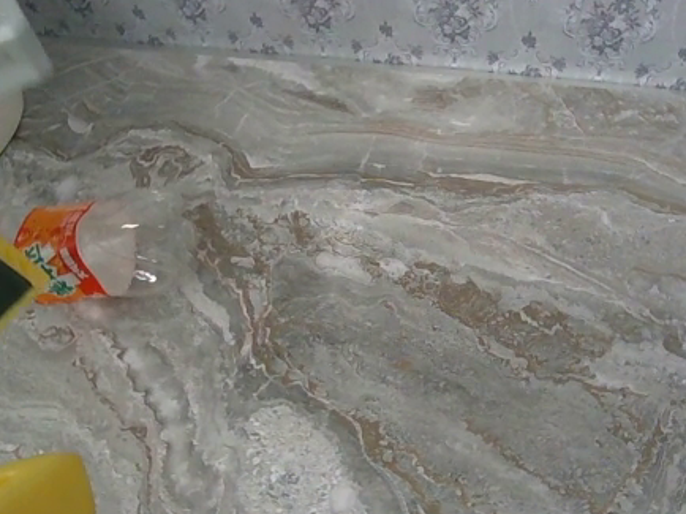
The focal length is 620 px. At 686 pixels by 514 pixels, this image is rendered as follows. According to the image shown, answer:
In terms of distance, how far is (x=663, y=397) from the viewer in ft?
0.97

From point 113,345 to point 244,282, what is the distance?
0.08 meters

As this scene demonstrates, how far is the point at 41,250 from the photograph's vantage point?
0.35 metres

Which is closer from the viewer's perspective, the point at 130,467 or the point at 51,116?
the point at 130,467

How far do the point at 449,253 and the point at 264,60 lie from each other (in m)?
0.26

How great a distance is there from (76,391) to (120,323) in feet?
0.15

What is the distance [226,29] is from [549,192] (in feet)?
1.07

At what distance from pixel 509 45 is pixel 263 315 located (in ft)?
0.96

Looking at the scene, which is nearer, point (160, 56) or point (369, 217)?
point (369, 217)

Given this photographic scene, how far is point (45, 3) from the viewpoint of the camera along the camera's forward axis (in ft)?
1.94

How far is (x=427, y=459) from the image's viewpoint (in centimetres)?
29.6

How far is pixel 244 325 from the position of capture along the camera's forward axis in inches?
14.12

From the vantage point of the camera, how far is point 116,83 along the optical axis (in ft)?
1.73

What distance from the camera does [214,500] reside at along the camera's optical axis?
300mm

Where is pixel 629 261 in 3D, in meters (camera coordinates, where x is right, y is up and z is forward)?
(0.168, -0.003, 0.349)

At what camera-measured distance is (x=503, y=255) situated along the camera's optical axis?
36.3 cm

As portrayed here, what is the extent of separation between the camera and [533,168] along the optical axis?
404 millimetres

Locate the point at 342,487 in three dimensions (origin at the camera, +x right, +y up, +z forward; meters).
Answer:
(0.000, -0.109, 0.294)

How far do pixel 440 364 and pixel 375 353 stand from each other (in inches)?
1.40

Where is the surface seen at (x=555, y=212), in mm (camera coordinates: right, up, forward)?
(134, 28, 379)

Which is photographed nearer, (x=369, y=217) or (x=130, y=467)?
(x=130, y=467)

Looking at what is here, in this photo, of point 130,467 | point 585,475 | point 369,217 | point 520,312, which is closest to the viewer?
point 585,475

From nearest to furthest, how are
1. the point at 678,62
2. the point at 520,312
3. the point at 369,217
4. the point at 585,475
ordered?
the point at 585,475
the point at 520,312
the point at 369,217
the point at 678,62
